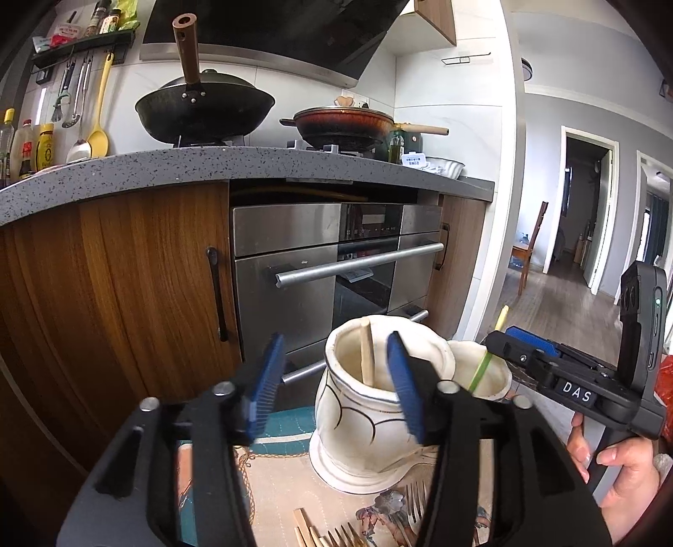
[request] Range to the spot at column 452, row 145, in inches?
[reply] 38.8 in
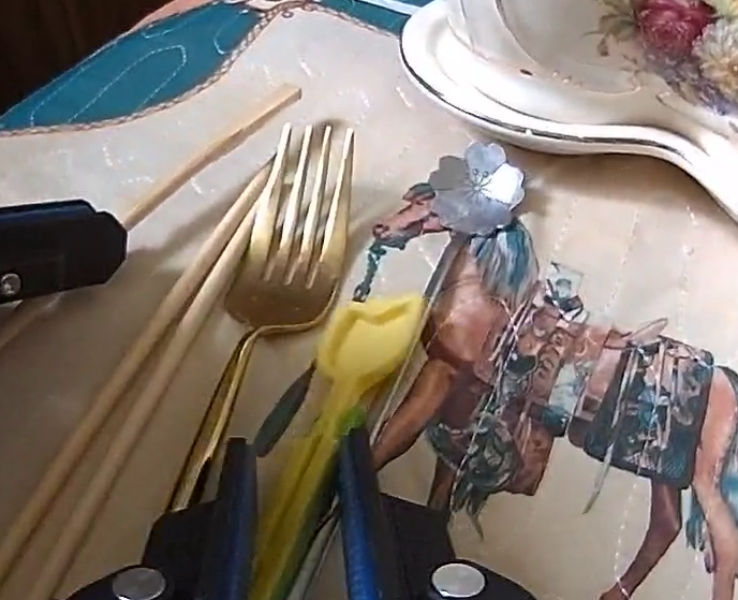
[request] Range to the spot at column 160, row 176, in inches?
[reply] 7.6 in
